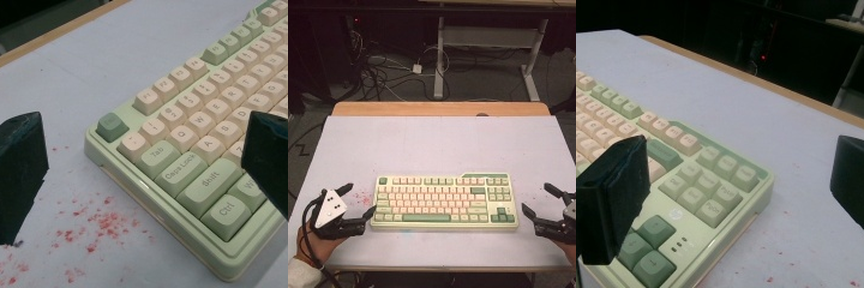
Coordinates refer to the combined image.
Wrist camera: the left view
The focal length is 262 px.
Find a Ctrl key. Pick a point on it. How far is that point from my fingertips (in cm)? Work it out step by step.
Where the fingertips would meet: pixel (143, 132), depth: about 10.8 cm
Ctrl key: pixel (227, 215), depth: about 13.9 cm
Forward = object depth - fingertip depth = 13.9 - 10.8 = 3.1 cm
Right of the fingertips: about 4.6 cm
Down from the fingertips: about 4.3 cm
Distance = sqrt(forward^2 + right^2 + down^2) = sqrt(3.1^2 + 4.6^2 + 4.3^2) = 7.0 cm
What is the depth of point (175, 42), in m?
0.340
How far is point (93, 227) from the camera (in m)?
0.180
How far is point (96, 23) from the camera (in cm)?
43.8
